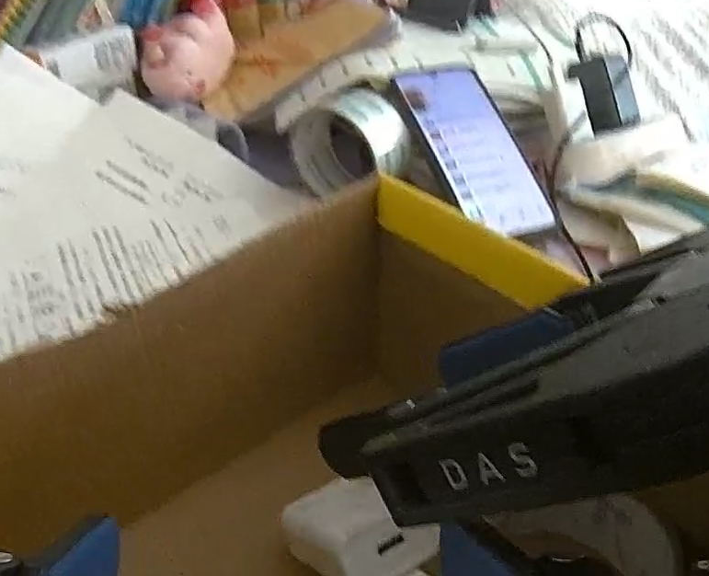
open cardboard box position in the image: (x=132, y=367)
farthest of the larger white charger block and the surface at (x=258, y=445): the surface at (x=258, y=445)
